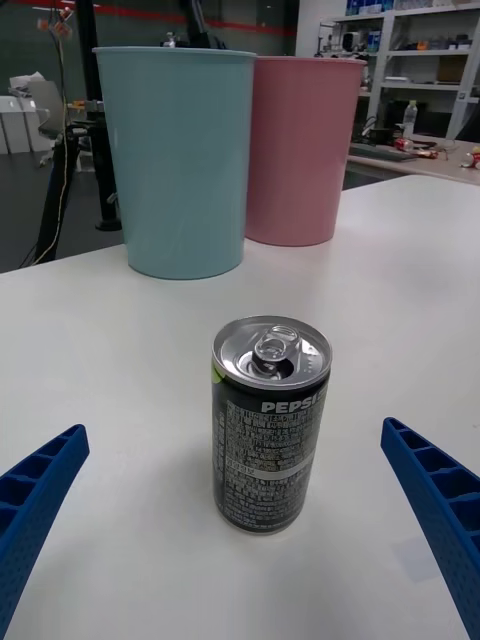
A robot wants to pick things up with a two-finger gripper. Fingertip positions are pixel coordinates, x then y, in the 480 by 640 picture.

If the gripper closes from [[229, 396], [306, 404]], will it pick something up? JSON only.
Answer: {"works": false, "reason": "too_narrow"}

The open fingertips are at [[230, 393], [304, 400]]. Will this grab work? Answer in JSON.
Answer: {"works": false, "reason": "too_narrow"}

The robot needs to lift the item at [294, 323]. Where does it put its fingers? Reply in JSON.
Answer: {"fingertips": [[190, 390], [347, 406]]}

